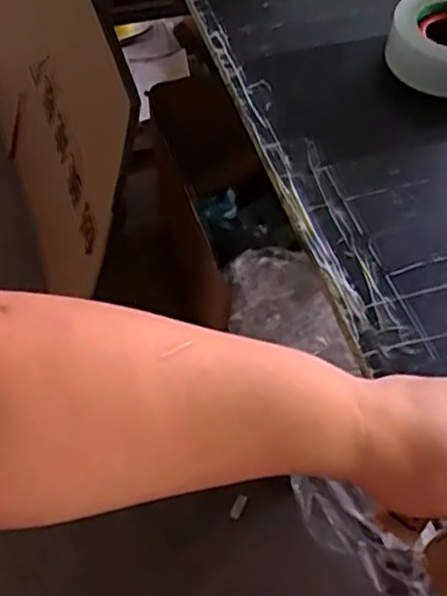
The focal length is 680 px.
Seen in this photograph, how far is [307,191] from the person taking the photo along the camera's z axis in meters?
0.605

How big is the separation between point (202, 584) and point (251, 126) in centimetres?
83.4

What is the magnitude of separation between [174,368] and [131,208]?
1216mm

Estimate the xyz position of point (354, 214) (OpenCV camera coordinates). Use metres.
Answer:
(0.115, -0.074, 0.597)

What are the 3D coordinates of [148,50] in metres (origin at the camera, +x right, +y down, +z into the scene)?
(-0.176, -0.581, 1.557)

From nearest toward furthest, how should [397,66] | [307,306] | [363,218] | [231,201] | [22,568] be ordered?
[363,218] → [397,66] → [307,306] → [22,568] → [231,201]

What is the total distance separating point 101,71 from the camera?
4.857 ft

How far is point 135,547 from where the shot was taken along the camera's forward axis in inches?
46.95

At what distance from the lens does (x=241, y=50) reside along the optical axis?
27.72 inches

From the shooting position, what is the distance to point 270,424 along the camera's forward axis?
31.6 cm

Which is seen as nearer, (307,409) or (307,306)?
(307,409)

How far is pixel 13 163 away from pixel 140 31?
43.7 centimetres

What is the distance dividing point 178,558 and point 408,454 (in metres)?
0.957

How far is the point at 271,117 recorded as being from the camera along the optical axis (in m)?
0.647

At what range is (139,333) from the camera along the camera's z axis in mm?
310

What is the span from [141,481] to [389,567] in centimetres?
69.5

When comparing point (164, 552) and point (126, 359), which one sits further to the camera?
point (164, 552)

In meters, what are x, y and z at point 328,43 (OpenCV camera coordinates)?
(0.113, -0.272, 0.711)

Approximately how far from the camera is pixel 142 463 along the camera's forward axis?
0.980 feet

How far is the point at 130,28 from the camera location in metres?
1.548

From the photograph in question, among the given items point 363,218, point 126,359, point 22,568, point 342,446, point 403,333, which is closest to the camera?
point 126,359

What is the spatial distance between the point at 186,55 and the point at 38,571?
1.099 m

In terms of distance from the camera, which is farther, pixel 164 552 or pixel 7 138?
pixel 7 138
